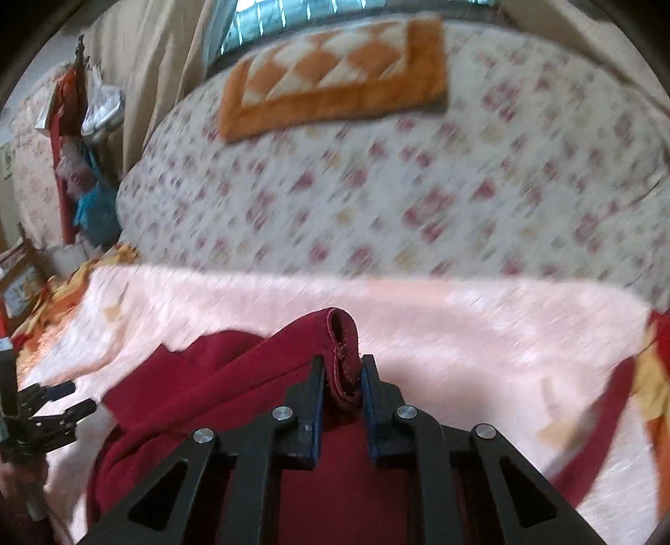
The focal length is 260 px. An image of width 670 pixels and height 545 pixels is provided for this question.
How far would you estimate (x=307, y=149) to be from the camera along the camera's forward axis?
33.7 cm

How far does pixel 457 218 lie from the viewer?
0.937 ft

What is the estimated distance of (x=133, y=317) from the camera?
1.291ft

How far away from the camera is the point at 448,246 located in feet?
0.958

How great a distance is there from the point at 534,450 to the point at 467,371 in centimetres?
12.6

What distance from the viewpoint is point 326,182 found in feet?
1.110

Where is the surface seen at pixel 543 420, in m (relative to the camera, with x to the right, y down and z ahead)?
(0.221, 0.132, 0.188)

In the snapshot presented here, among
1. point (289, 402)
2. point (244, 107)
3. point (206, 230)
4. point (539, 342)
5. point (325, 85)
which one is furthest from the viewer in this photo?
point (206, 230)

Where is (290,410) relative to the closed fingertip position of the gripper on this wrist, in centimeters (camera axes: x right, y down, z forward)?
(-1.6, 0.0, -5.3)

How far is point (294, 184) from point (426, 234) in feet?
0.666

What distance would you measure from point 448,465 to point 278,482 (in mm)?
46

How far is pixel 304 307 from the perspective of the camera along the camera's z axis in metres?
0.326

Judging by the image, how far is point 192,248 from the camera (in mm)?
444

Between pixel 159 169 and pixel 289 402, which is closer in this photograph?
pixel 289 402

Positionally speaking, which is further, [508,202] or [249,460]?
[508,202]

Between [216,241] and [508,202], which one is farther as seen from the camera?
[216,241]

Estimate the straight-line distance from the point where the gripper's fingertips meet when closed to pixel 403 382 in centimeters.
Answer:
17.0

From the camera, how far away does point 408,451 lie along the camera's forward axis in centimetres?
6.4

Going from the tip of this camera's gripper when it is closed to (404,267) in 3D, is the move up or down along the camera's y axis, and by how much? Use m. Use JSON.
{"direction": "up", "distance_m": 0.073}

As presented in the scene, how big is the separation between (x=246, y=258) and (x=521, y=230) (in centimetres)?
40.1

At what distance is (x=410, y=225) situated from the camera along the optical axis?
1.004 ft

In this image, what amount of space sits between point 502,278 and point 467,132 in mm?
199

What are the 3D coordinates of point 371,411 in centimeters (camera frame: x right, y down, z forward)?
(1.1, 3.8, 8.0)

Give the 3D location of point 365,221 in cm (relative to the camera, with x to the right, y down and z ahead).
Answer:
(3.6, -9.8, 32.6)

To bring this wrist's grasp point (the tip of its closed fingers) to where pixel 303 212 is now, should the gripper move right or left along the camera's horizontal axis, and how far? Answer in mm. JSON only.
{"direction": "left", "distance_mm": 50}

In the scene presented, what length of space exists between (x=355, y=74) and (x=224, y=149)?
27.2 centimetres

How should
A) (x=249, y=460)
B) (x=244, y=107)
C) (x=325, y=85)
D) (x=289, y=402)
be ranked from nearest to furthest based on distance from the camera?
(x=249, y=460) → (x=289, y=402) → (x=325, y=85) → (x=244, y=107)
